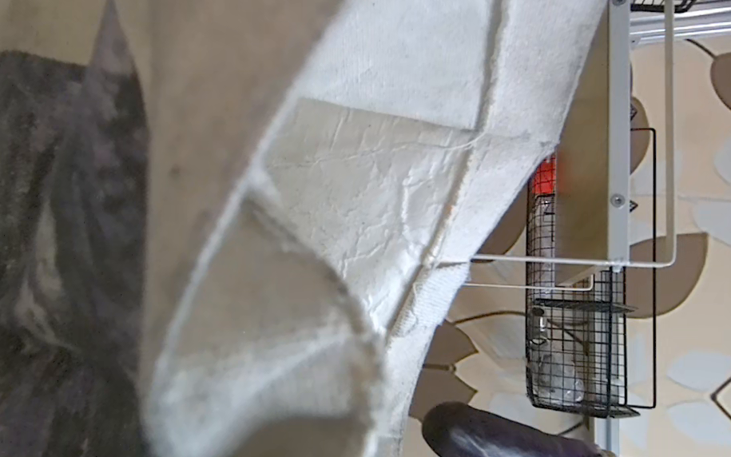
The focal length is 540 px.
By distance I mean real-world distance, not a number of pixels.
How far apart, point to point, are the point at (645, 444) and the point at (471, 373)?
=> 228mm
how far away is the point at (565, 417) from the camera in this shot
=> 818mm
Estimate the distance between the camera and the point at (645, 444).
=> 796mm
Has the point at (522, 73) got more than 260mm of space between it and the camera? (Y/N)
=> N
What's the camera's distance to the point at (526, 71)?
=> 195mm
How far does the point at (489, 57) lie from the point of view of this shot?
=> 187mm
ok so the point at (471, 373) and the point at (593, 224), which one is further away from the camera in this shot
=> The point at (471, 373)
